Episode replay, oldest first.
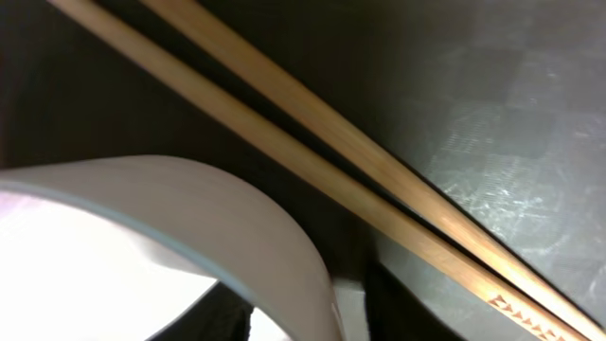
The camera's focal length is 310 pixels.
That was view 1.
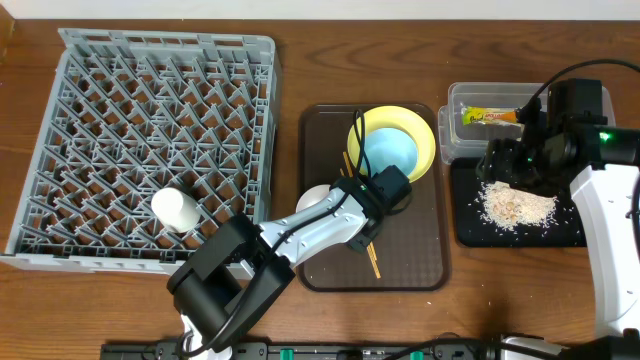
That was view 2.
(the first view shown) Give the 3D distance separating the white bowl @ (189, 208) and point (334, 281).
0.056m.

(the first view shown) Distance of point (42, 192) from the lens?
0.057m.

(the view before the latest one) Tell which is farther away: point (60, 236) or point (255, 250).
Point (60, 236).

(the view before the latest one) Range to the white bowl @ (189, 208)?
0.062m.

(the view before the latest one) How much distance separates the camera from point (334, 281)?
0.098m.

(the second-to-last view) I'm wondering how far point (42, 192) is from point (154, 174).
0.020m.

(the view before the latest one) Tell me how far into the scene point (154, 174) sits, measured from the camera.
0.068m.

